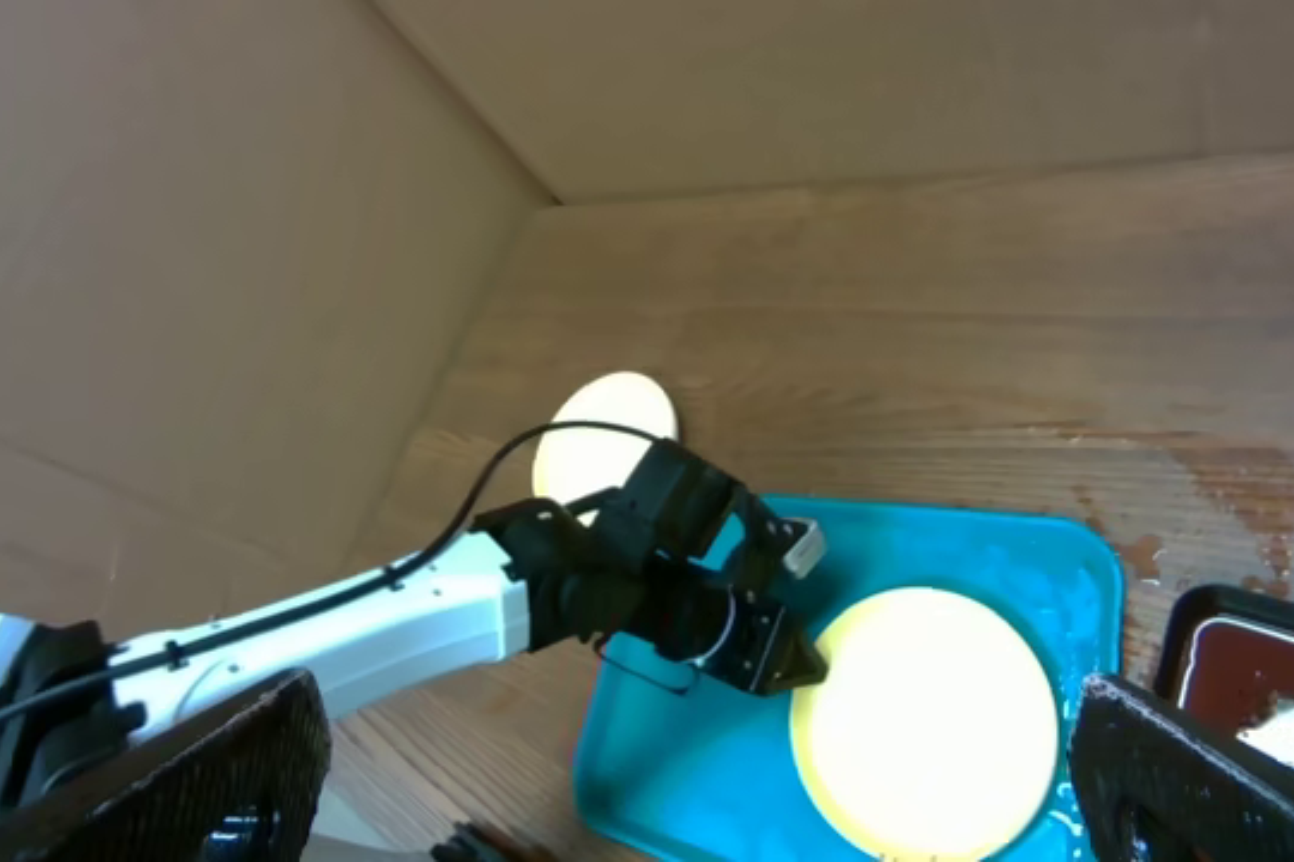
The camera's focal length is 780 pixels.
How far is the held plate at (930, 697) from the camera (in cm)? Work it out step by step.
Real size ≈ 18.8 cm
Edges: (789, 724), (1057, 724)
Apparent size = 1057 - 789 = 268 px
Depth = focal length · real size / apparent size = 780 · 18.8 / 268 = 54.7 cm
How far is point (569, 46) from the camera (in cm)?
85.5
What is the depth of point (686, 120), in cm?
88.4
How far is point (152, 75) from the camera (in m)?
0.809
